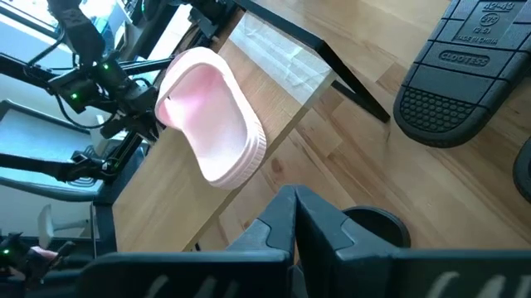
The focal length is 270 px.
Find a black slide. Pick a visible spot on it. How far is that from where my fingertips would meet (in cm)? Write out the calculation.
Where the fingertips would meet: at (296, 195), depth: about 10.9 cm
Black slide: at (470, 65), depth: about 24.2 cm
Forward = object depth - fingertip depth = 24.2 - 10.9 = 13.3 cm
Right of the fingertips: about 17.1 cm
Down from the fingertips: about -9.5 cm
Distance = sqrt(forward^2 + right^2 + down^2) = sqrt(13.3^2 + 17.1^2 + (-9.5)^2) = 23.7 cm
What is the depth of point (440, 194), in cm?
29.2
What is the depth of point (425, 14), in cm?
36.0
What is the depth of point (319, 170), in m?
0.40
